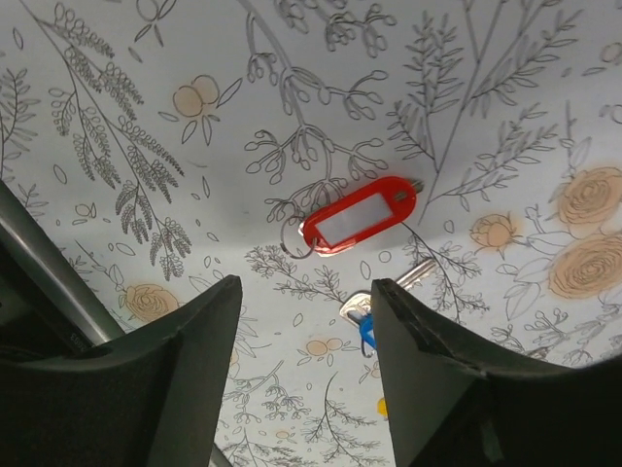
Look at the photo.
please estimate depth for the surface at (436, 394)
2.9 in
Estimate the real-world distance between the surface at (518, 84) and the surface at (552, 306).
4.6 in
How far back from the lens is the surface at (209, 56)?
4.8 in
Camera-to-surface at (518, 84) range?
5.1 in
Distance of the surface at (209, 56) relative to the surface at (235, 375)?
6.6 in
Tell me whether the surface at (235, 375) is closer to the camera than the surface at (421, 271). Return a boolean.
false
